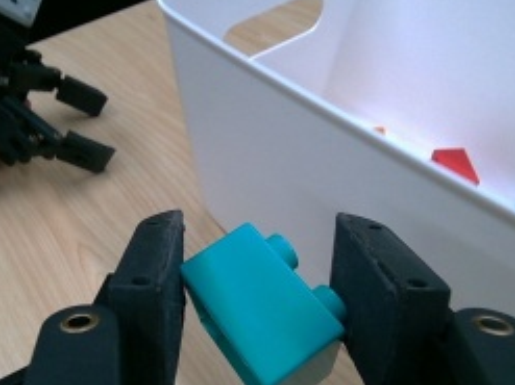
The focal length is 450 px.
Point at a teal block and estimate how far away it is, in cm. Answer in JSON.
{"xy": [261, 315], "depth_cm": 9.4}
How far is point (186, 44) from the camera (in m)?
0.198
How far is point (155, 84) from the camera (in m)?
0.440
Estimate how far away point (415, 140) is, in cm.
33.4
